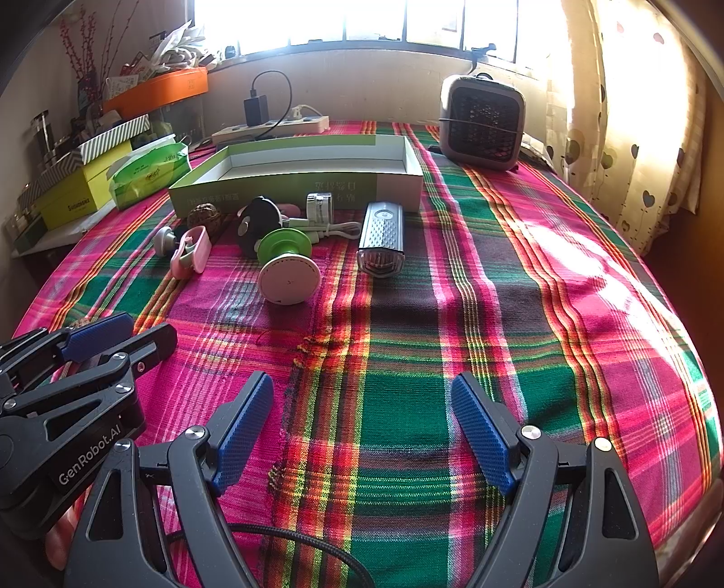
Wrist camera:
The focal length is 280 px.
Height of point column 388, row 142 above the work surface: 27 millimeters
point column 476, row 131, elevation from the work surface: 53 millimeters
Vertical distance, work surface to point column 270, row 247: 24 millimeters
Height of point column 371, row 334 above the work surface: 0 millimeters
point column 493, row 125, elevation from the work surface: 67 millimeters
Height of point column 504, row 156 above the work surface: 27 millimeters
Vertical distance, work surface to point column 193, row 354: 0 millimeters
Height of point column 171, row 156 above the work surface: 41 millimeters
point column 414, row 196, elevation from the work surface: 17 millimeters
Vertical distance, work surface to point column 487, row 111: 85 millimeters
